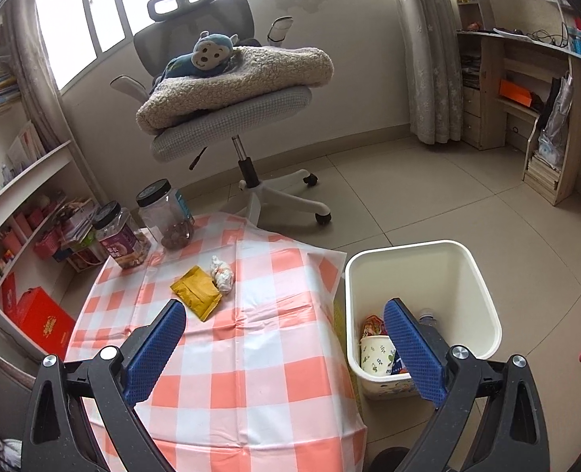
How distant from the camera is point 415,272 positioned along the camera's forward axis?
0.405m

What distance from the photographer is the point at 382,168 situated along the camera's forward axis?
44.22 inches

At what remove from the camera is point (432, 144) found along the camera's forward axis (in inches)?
44.76

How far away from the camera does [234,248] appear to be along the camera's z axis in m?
0.502

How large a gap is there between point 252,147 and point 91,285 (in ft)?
4.088

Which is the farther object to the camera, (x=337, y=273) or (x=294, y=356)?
(x=337, y=273)

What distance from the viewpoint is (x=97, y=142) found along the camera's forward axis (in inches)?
41.25

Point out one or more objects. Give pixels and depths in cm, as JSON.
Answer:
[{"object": "checkered tablecloth", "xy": [247, 372], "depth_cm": 29.6}]

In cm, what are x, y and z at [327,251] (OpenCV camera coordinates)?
(7.8, 3.3, 50.7)

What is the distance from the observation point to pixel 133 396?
55 millimetres

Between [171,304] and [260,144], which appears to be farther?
[260,144]

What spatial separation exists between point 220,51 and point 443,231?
88.5 centimetres

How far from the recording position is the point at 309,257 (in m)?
0.452

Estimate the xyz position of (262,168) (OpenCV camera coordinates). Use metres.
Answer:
(-0.166, -0.399, 1.396)

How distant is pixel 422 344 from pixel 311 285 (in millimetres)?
321

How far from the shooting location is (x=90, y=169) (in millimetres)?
1078

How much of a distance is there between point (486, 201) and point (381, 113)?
0.829 metres
